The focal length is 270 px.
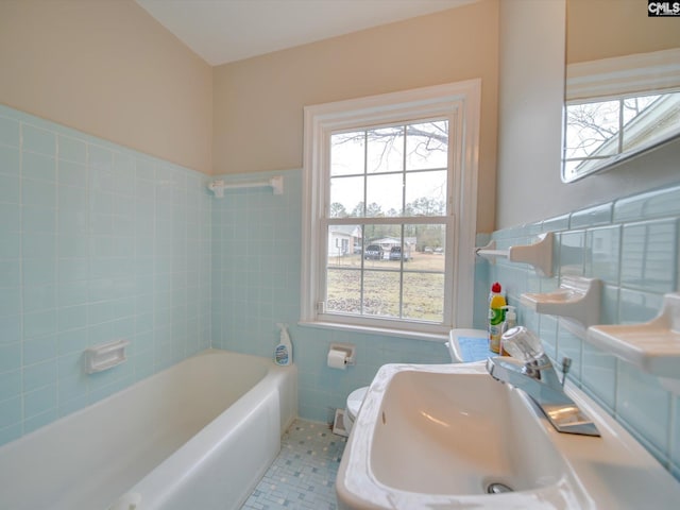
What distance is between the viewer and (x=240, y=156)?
6.24 ft

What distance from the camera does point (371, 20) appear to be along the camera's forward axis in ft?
5.01

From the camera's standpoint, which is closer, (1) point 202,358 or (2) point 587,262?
(2) point 587,262

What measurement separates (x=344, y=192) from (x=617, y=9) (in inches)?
52.9

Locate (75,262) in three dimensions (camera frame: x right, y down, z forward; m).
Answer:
(-1.21, 0.04, 1.22)

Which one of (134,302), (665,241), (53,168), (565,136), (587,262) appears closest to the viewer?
(665,241)

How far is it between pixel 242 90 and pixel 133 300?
5.05ft

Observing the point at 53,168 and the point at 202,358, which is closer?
the point at 53,168

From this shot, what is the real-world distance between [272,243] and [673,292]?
1.73 meters

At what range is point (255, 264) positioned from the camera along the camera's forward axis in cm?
187

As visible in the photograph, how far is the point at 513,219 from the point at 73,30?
2.14 meters

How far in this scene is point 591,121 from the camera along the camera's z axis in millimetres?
626

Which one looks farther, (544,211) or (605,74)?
(544,211)

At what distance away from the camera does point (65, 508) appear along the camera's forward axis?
1095 millimetres

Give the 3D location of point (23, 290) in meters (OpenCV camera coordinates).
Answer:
(-1.25, 0.14, 1.05)

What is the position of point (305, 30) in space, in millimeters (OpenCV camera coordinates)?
(-209, -1359, 1609)

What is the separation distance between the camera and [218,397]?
1.80 m

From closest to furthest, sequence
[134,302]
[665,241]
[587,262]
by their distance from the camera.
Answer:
[665,241], [587,262], [134,302]

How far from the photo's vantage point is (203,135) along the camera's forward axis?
1.91 meters

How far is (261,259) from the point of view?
1.85 meters

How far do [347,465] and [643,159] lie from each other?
0.72m

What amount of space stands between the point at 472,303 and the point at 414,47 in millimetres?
1477

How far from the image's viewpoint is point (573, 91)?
70 centimetres
